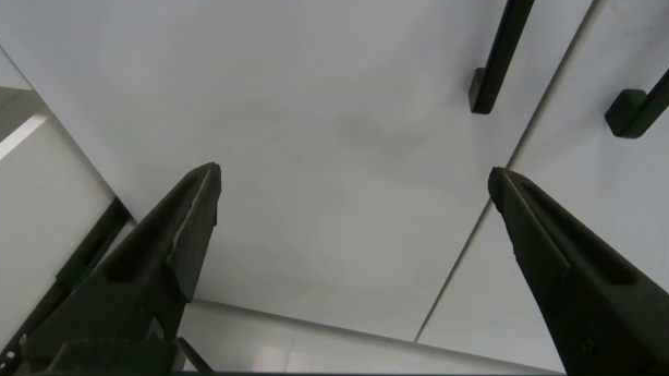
1. In this image, which is closer: the point at (454,142) or the point at (243,219)?
The point at (454,142).
2. From where this photo was taken, how far away is the point at (464,245)? No need to be exact.
335 millimetres.
3. How far back from the lens is the point at (415,50)? No need to be exact.
202 millimetres.
4. For this image, is the camera closer to the point at (533,16) or not, when compared with the point at (498,254)? Yes or no?
Yes.
5. Range to the point at (368,201)? No need to be exact.
315 millimetres.
6. What distance separates the point at (415,50) from the point at (368,201)? No need to be exact.
145 millimetres.
7. Give an estimate of the distance between the point at (533,16) and the point at (464,245). No need to be exact.
213 millimetres.
